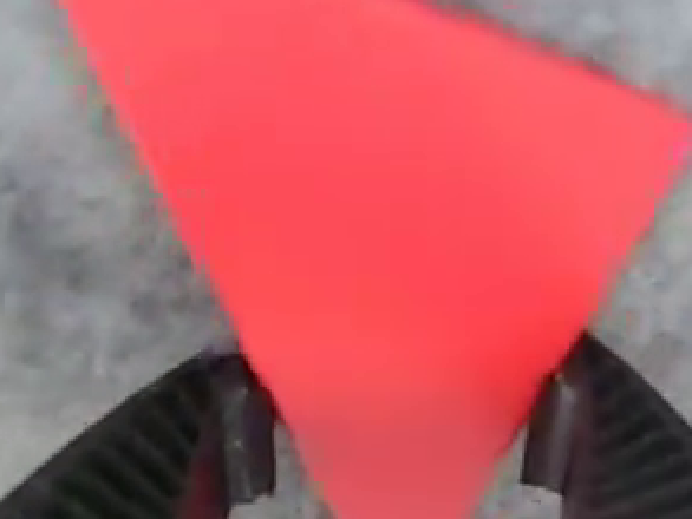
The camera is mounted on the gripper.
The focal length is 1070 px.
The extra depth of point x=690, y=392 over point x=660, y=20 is 26 mm.
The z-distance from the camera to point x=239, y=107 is 113 mm.
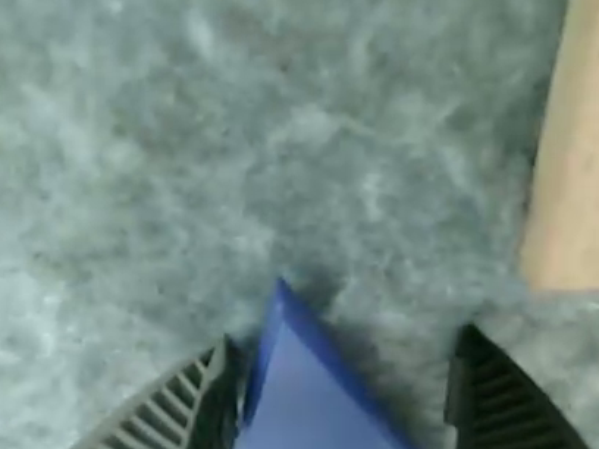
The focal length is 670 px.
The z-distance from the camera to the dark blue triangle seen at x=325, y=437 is 106 mm.
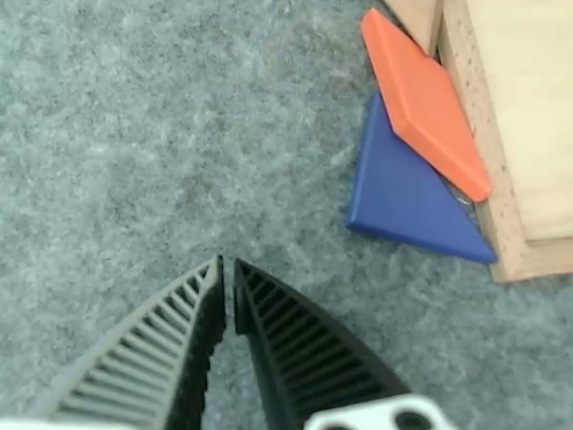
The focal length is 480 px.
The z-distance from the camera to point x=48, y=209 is 145 mm.
